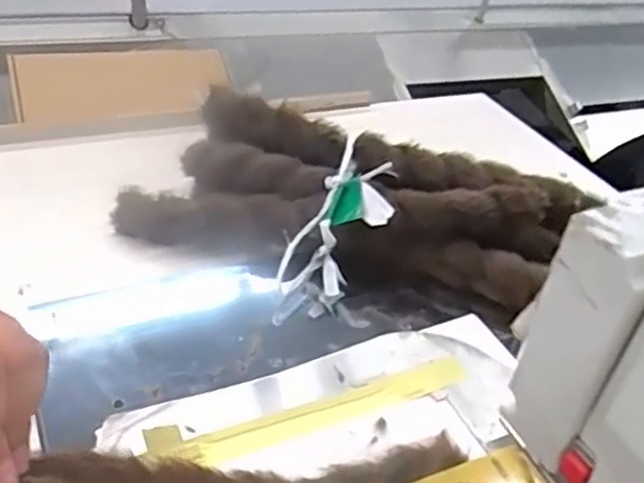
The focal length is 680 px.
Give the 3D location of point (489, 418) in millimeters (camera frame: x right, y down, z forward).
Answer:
(125, 133, 511)

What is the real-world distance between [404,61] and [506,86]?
233mm

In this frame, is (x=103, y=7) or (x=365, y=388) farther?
(x=103, y=7)

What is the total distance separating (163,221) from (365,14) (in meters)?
0.848

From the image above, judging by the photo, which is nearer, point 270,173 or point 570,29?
point 270,173

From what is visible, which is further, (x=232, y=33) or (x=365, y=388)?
(x=232, y=33)

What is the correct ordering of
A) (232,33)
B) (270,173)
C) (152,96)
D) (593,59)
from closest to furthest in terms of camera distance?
1. (270,173)
2. (152,96)
3. (232,33)
4. (593,59)

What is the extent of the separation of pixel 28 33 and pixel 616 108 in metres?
1.139

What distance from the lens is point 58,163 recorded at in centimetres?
76.1

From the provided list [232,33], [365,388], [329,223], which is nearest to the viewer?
[365,388]

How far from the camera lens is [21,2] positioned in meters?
1.097

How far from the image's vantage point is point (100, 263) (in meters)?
0.658

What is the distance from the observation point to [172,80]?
3.514 feet

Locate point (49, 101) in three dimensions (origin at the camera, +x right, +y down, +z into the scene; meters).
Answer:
(-0.415, -0.213, 1.041)

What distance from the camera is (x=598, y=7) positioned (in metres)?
1.566

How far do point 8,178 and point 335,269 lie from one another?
38.9cm

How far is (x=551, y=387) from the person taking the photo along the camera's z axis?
32.1 centimetres

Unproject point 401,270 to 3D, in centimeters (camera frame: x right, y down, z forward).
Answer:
(7.4, 2.7, 63.4)

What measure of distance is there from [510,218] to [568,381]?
32.0 centimetres

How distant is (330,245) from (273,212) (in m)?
0.070

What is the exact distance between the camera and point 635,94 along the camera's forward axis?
4.804 feet

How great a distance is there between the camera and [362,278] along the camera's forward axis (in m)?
0.644

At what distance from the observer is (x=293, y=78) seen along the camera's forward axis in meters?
1.266
